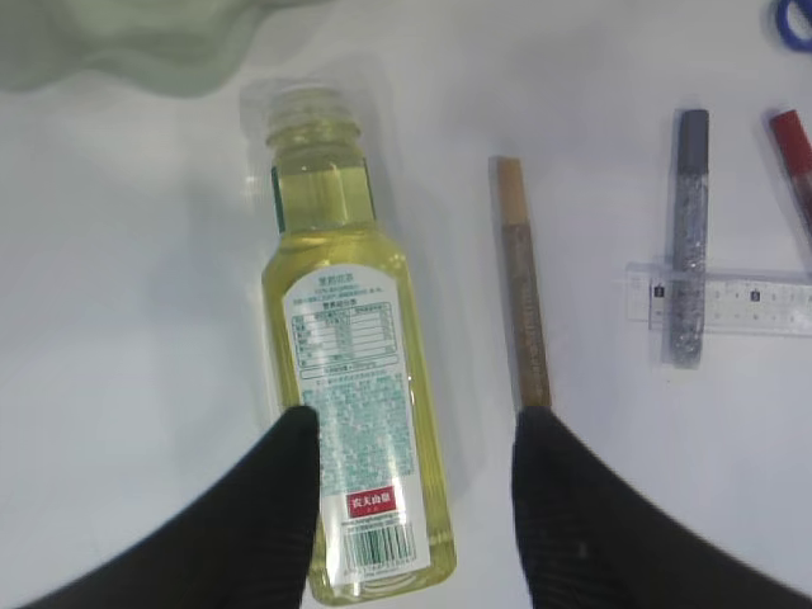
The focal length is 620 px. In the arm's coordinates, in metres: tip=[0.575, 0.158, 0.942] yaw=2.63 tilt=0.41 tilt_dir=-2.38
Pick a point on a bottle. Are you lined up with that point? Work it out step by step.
Bottle: pixel (347, 368)
Where the gripper would land: (375, 376)
Gap right in the picture ≈ -0.011 m
Gap up in the picture ≈ 0.003 m
Picture right, in the arm's axes = (cos(yaw), sin(yaw)) = (cos(2.63), sin(2.63)) = (-0.872, 0.490)
Picture up, in the arm's axes = (-sin(yaw), cos(yaw)) = (-0.490, -0.872)
Move = gap right × picture right + gap up × picture up = -0.011 × (-0.872, 0.490) + 0.003 × (-0.490, -0.872) = (0.008, -0.008) m
New position = tip + move = (0.575, 0.158) + (0.008, -0.008) = (0.583, 0.150) m
Length of the move = √(0.008² + (-0.008)²) = 0.011 m
Lined up (within 0.02 m)? 0.011 < 0.02, so yes
